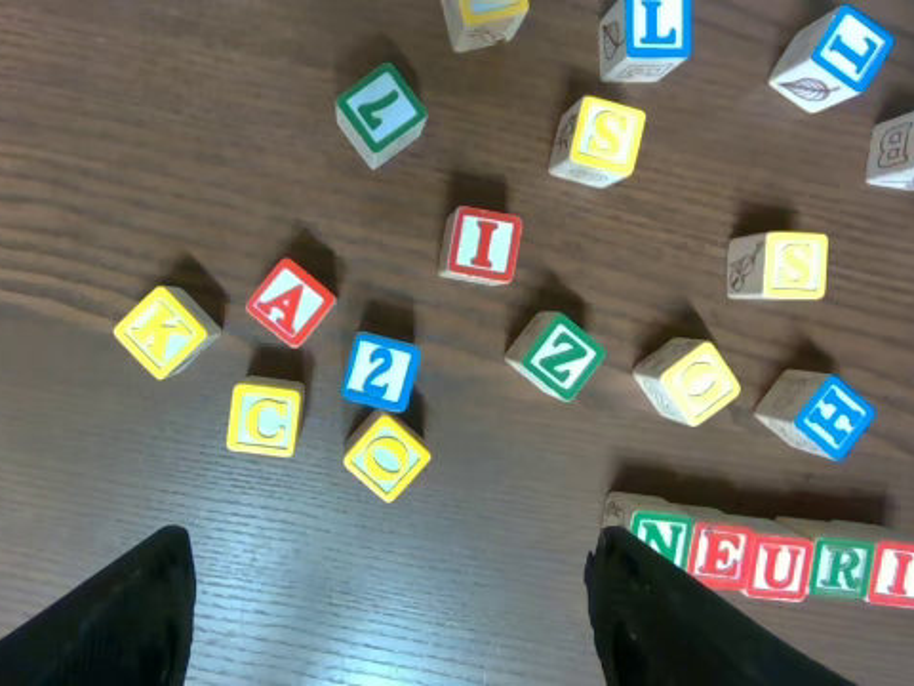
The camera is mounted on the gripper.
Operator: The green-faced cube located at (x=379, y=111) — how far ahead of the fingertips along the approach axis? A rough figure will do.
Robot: 21 cm more.
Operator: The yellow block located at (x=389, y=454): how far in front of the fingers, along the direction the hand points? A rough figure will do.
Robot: 16 cm more.
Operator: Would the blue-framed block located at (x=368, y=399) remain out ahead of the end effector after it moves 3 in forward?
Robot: yes
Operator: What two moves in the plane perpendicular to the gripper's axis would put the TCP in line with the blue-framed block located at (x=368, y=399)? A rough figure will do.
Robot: Go 1 cm left and 7 cm down.
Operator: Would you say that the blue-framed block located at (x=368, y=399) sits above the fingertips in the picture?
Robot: Yes.
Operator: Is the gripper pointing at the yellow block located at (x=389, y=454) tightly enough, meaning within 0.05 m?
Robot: no
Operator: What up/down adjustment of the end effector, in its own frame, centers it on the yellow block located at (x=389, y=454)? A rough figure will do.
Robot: Shift 9 cm down.
